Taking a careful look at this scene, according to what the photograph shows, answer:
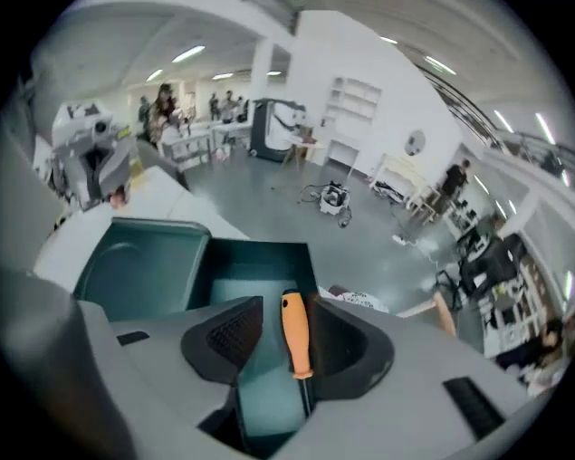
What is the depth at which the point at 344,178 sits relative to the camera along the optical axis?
2426mm

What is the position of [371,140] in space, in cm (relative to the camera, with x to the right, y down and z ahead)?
(170.5, -181.8, 222.6)

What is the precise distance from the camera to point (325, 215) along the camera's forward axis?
5.068 ft

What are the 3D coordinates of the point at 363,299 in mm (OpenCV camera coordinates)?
(315, 288, 487)

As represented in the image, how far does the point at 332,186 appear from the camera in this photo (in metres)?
1.741

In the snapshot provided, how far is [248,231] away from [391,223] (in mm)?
2009

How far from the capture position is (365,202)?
1988 millimetres

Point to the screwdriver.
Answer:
[294, 331]

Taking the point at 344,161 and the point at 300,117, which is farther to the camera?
the point at 344,161

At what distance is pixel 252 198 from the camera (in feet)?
4.896

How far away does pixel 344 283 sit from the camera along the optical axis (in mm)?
1018

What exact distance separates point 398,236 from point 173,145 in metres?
3.346

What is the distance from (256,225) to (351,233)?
1017 millimetres

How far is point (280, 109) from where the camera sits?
169.3cm

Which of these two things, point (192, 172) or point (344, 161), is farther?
point (344, 161)

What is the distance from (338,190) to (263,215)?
1.030 metres

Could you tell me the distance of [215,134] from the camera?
2125 millimetres

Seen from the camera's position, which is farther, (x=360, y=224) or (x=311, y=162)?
(x=311, y=162)
